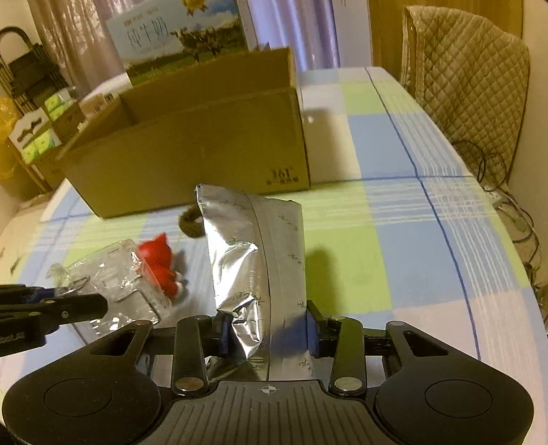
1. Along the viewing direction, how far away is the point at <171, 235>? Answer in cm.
about 31.8 centimetres
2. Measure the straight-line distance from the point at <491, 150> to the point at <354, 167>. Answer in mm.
about 639 millimetres
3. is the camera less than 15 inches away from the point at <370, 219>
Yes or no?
yes
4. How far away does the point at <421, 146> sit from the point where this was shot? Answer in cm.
about 34.6 centimetres
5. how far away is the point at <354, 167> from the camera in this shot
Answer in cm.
about 33.7 centimetres
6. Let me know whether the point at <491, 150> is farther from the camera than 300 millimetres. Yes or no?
yes
